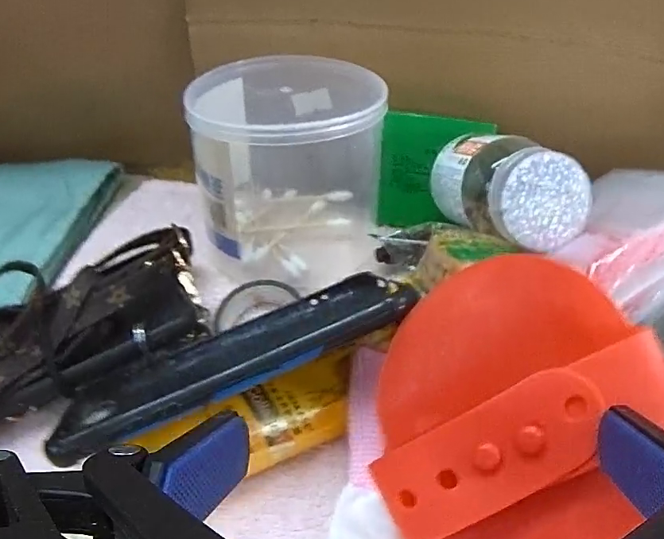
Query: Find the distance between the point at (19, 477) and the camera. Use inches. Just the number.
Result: 3.4
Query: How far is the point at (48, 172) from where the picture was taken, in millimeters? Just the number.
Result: 375
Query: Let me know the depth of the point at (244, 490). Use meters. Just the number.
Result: 0.209
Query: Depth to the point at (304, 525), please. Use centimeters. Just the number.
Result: 19.7
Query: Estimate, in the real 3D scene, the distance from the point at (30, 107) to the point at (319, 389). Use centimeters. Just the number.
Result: 29.5
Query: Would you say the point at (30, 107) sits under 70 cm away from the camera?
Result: Yep
